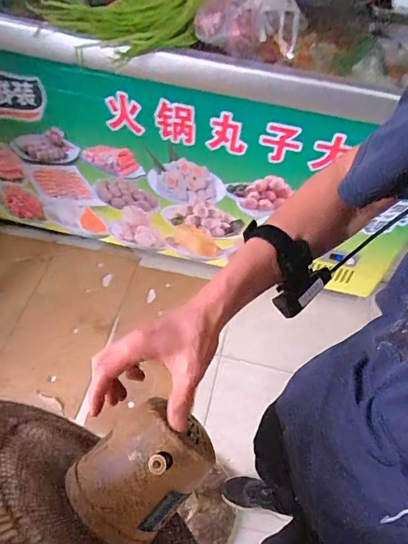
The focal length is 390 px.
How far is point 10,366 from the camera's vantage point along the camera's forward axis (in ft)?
4.497

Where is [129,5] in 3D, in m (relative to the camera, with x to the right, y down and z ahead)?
(-0.188, -0.652, 1.156)

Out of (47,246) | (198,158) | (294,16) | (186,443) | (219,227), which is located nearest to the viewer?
(186,443)

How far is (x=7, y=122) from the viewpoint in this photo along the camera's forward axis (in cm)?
140.1

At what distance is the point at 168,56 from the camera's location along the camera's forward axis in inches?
44.59

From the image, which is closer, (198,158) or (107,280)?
(198,158)

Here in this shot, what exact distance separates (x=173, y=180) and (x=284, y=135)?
393 mm

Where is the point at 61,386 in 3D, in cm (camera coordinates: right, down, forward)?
(-51.0, 41.8, 135.2)

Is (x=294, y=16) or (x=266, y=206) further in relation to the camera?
(x=266, y=206)

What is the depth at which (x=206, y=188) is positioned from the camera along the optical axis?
1.402 meters

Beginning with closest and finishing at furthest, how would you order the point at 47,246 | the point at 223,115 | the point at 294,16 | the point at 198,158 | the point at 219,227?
1. the point at 294,16
2. the point at 223,115
3. the point at 198,158
4. the point at 219,227
5. the point at 47,246

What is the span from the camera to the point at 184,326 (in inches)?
15.38

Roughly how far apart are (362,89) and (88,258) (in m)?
1.142

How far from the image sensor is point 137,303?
1614mm

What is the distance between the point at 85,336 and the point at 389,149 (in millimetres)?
1188

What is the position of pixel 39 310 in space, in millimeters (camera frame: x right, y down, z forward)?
(-654, 168, 1569)

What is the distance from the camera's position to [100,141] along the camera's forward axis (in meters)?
1.375

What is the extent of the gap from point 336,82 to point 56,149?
0.896m

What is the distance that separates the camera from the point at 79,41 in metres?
1.149

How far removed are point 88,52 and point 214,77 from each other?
331mm

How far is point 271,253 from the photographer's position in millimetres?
431

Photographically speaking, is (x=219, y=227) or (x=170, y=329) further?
(x=219, y=227)

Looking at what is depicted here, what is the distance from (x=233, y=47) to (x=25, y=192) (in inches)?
36.24
